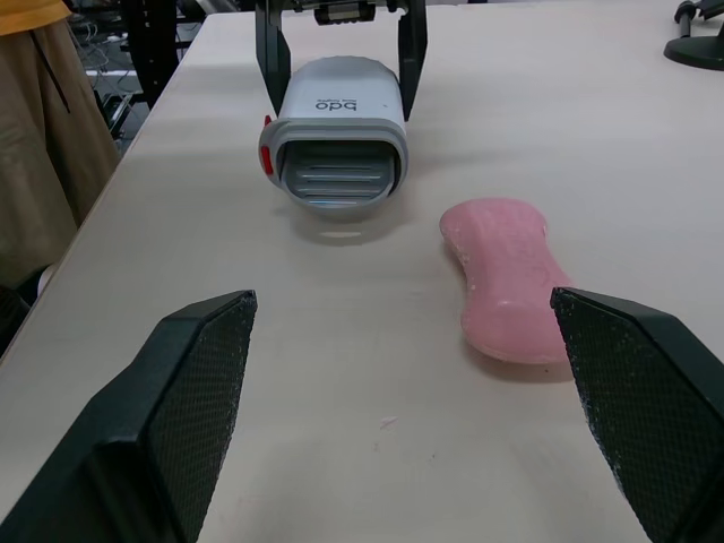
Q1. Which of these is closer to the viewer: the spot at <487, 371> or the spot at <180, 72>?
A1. The spot at <487, 371>.

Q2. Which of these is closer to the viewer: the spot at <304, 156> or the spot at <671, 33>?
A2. The spot at <304, 156>.

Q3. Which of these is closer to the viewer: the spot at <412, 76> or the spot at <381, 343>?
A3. The spot at <381, 343>.

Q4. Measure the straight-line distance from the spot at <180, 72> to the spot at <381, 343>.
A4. 48.3 cm.

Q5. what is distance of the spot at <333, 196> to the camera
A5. 21.7 cm.

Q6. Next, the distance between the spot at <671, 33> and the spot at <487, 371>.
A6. 56.5 cm.

